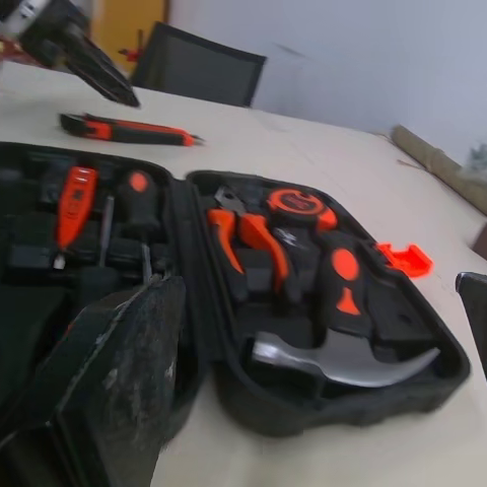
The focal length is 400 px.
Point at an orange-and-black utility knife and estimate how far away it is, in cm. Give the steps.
Location: (86, 126)
Endpoints: (60, 121), (200, 143)
Size in pixels = sqrt((200 - 60)^2 + (143 - 121)^2) = 142 px
Real size: about 15.0 cm
Distance = focal length * real size / size in pixels = 400 * 15.0 / 142 = 42.3 cm
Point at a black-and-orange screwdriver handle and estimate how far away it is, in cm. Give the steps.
Location: (341, 281)
Endpoints: (317, 285), (364, 284)
Size in pixels = sqrt((364 - 317)^2 + (285 - 284)^2) = 47 px
Real size: about 3.0 cm
Distance = focal length * real size / size in pixels = 400 * 3.0 / 47 = 25.5 cm
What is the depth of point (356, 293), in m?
0.24
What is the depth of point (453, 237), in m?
0.46
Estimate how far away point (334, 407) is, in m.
0.16
